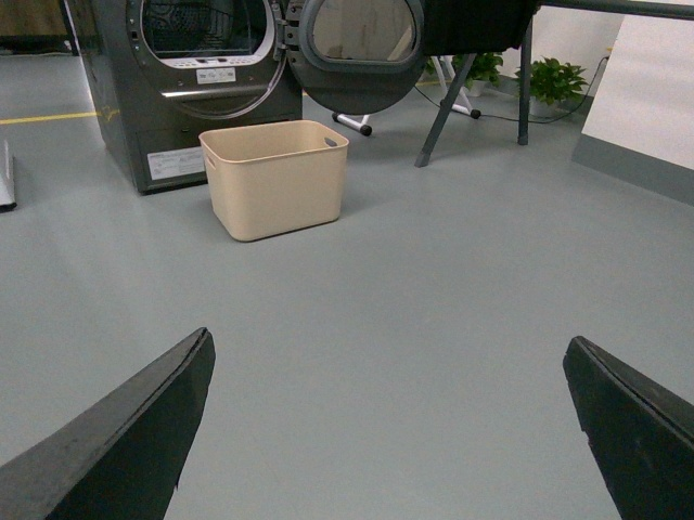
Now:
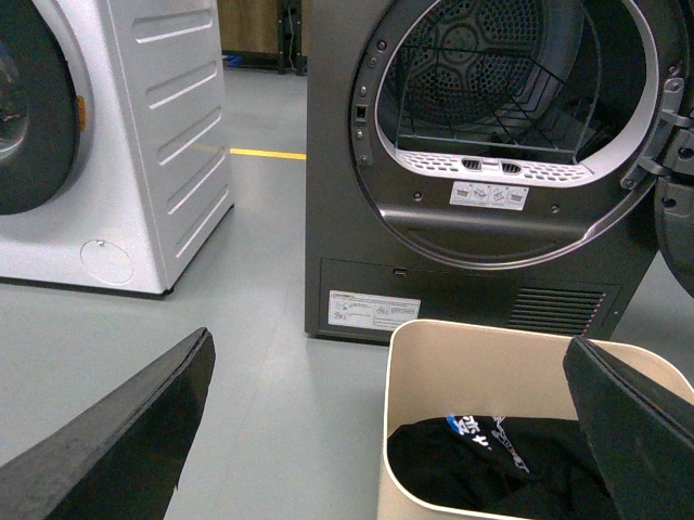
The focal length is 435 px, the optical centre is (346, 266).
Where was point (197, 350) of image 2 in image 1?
on the gripper
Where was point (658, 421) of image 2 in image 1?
on the gripper
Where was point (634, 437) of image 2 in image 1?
on the gripper
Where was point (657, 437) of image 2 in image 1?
on the gripper
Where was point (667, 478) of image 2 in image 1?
on the gripper
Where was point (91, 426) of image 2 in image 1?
on the gripper
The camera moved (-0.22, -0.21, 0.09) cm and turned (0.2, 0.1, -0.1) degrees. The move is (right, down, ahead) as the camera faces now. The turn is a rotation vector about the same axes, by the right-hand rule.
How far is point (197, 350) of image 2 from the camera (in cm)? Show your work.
In image 1: it moves with the camera, so can't triangulate
Depth: about 9.1 cm
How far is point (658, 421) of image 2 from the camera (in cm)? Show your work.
In image 1: it moves with the camera, so can't triangulate
Depth: about 7.3 cm
